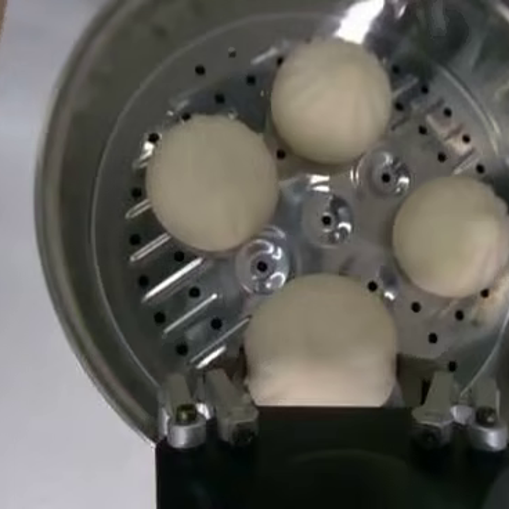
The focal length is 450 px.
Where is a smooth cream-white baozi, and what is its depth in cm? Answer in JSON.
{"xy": [332, 94], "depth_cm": 25.3}
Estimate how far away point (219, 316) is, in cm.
26.8
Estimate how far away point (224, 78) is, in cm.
29.0
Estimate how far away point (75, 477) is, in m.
0.37
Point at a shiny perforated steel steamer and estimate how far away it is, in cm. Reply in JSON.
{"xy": [179, 58], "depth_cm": 28.4}
